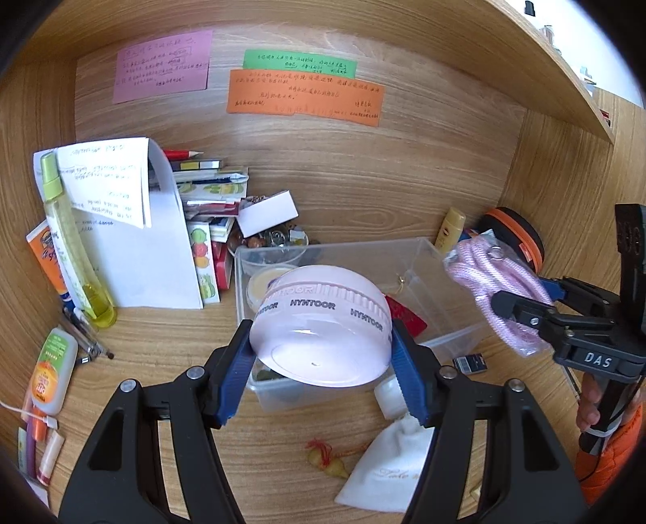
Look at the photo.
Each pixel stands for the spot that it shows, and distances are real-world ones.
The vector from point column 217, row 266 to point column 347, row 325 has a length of 8.8 in.
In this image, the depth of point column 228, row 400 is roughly 2.7 in.
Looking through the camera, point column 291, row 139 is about 11.9 in away.
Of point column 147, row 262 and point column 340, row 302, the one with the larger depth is point column 147, row 262.
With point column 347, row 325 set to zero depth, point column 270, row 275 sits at 6.3 in.
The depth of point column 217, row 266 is 10.6 in.
